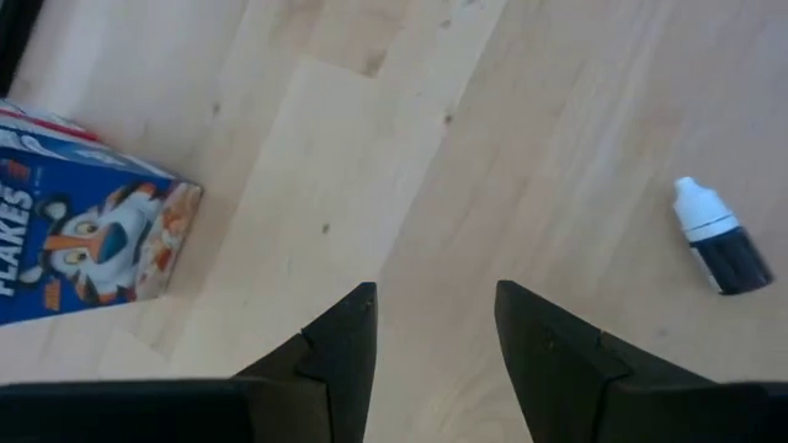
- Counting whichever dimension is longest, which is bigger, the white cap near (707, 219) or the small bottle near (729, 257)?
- The small bottle.
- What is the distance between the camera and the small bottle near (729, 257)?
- Around 6.0 inches.
